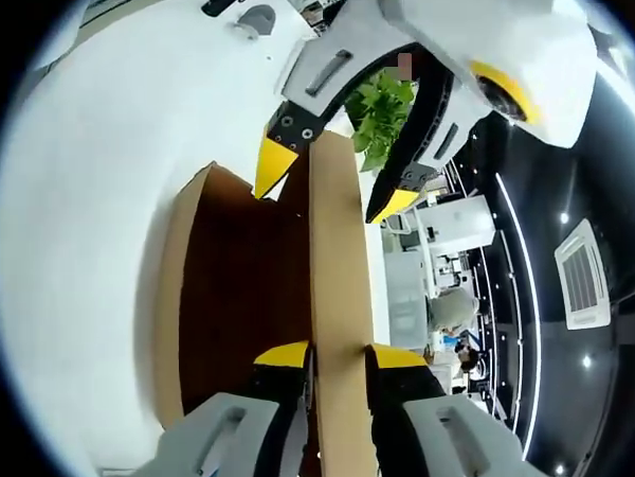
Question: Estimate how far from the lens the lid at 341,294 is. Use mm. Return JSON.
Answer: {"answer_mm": 122}

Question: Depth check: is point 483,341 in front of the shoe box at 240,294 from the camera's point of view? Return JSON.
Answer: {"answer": false}

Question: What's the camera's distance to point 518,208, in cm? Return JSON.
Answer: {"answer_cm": 298.1}

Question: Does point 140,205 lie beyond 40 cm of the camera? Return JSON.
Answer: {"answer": false}

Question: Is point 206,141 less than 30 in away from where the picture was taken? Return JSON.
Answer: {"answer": true}

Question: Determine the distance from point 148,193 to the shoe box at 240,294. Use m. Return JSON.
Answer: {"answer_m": 0.180}

